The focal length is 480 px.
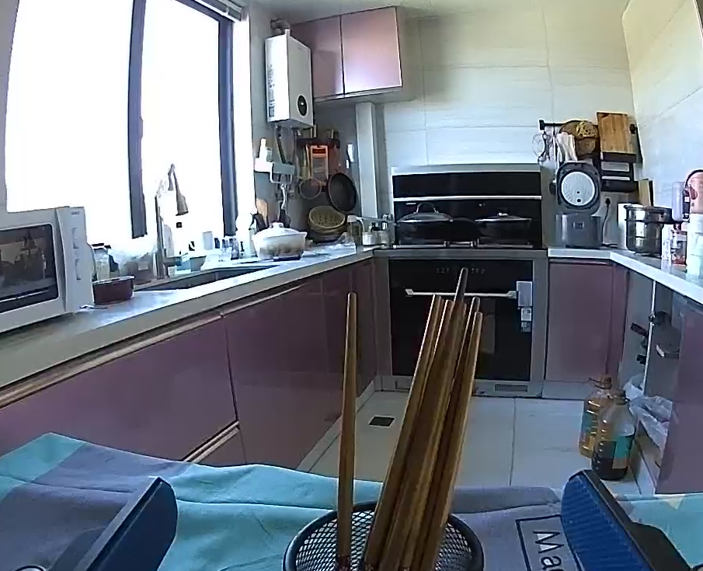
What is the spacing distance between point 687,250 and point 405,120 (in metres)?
1.89

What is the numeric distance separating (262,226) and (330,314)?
2.282ft

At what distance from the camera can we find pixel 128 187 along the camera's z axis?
1755 millimetres

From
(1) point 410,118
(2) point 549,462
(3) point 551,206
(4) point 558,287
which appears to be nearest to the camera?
(2) point 549,462

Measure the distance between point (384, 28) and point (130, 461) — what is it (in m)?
2.77

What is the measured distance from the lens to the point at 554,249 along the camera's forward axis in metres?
2.19

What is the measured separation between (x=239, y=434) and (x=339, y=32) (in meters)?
2.43

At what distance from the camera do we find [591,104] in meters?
2.50

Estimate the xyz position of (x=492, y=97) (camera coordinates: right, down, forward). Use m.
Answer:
(0.849, -1.178, 2.697)

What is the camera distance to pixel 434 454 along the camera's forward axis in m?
0.21

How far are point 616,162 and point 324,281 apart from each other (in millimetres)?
1892

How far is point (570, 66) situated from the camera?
8.234 feet

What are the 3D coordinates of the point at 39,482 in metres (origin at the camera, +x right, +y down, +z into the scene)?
(-0.333, 0.194, 0.392)

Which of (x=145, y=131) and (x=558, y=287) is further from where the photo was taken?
(x=558, y=287)

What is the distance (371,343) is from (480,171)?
1176 mm

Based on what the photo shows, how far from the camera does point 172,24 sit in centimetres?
194.0

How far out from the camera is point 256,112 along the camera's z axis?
8.038 ft

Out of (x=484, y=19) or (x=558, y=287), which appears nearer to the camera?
(x=558, y=287)

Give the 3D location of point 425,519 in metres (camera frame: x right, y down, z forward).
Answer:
(0.035, 0.110, 0.205)

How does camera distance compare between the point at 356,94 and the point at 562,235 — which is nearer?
the point at 562,235

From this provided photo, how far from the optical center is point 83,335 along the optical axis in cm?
77.5

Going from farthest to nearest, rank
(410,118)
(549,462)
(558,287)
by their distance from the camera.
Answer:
(410,118) → (558,287) → (549,462)

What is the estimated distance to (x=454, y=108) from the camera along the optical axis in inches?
109.36
